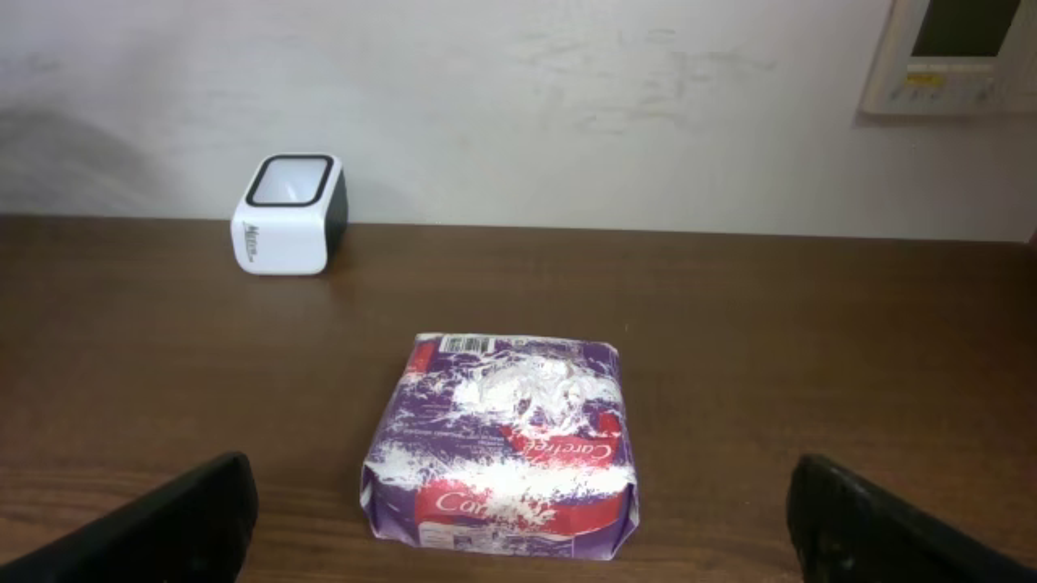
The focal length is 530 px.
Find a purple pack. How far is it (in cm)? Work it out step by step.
Position in the image: (498, 476)
Edges: (375, 438), (630, 452)
Apparent size = sqrt((630 - 375)^2 + (452 - 438)^2) = 255 px
Real size ≈ 12.3 cm
Depth = focal length * real size / apparent size = 530 * 12.3 / 255 = 25.6 cm
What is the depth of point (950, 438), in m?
0.34
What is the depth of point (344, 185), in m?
0.58
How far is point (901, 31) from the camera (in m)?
0.50
